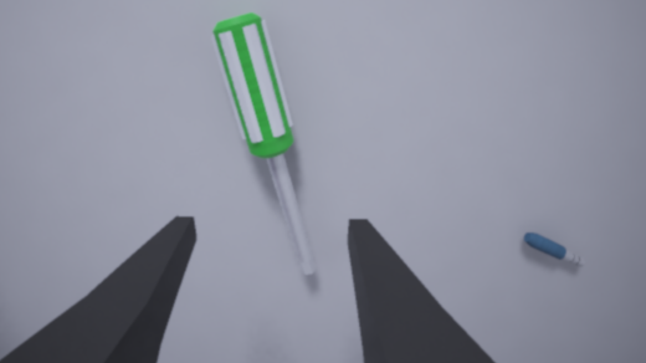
[INFO] the screwdriver at (261, 111) camera range: 15.1 cm
[INFO] Euclidean the screwdriver at (261, 111)–the plug at (552, 249): 19.8 cm
[INFO] viewer distance to point (254, 302): 23.1 cm
[INFO] more distant: point (229, 361) or point (304, 281): point (229, 361)
[INFO] the plug at (552, 249) z-depth: 21.1 cm
[INFO] sensor-to-point (116, 29) distance: 14.9 cm
[INFO] depth to point (26, 285): 22.6 cm
